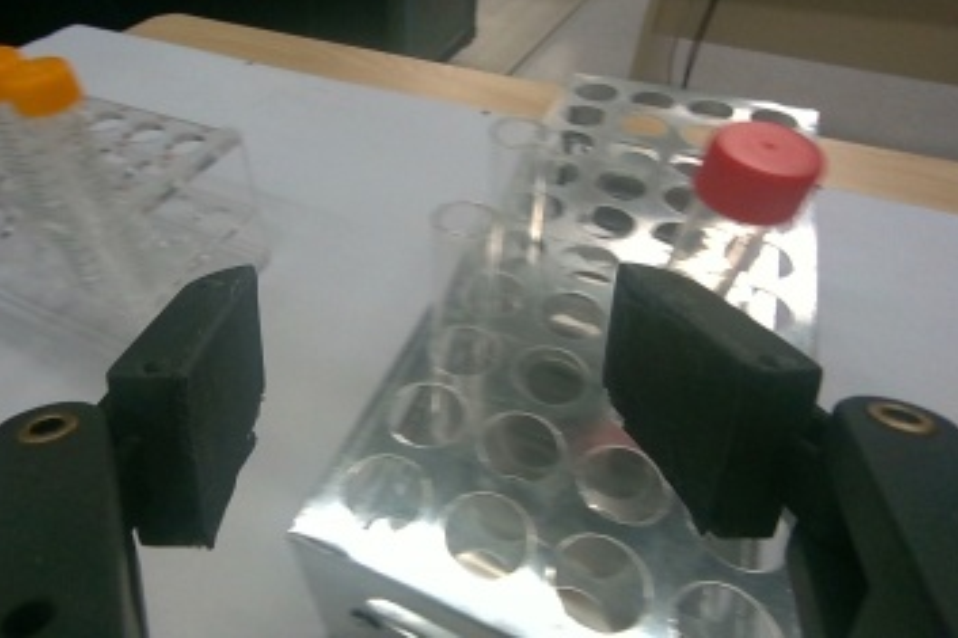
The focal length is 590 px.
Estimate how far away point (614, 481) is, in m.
0.131
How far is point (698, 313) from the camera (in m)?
0.084
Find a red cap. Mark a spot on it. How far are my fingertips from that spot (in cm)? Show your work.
Where the fingertips would meet: pixel (439, 346), depth ≈ 11.2 cm
Red cap: pixel (763, 166), depth ≈ 10.8 cm
Forward = object depth - fingertip depth = 10.8 - 11.2 = -0.4 cm
Right of the fingertips ≈ 5.9 cm
Down from the fingertips ≈ -3.3 cm
Distance = √(forward² + right² + down²) = √((-0.4)² + 5.9² + (-3.3)²) = 6.8 cm
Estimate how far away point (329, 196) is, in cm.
33.8
